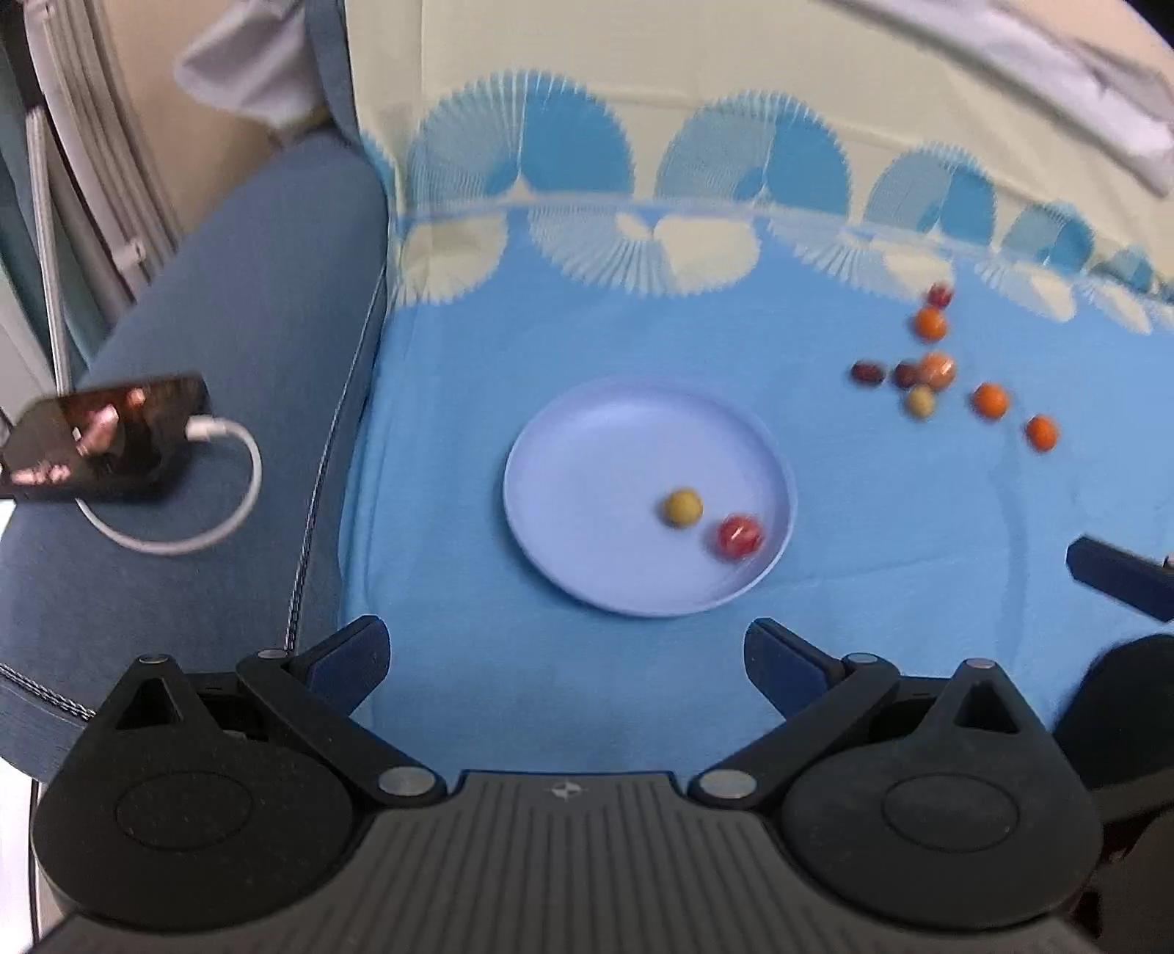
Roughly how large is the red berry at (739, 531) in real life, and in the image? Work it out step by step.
Real size: about 2.9 cm
Opposite edges: (739, 514), (739, 559)
Size in the image = 559 - 514 = 45 px
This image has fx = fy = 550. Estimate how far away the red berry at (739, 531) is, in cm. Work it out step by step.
Depth = focal length * real size / size in the image = 550 * 2.9 / 45 = 35.4 cm
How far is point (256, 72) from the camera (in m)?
0.421
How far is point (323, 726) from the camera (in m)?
0.069
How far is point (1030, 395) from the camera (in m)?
0.438
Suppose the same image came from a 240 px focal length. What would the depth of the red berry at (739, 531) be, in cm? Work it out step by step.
Depth = focal length * real size / size in the image = 240 * 2.9 / 45 = 15.5 cm
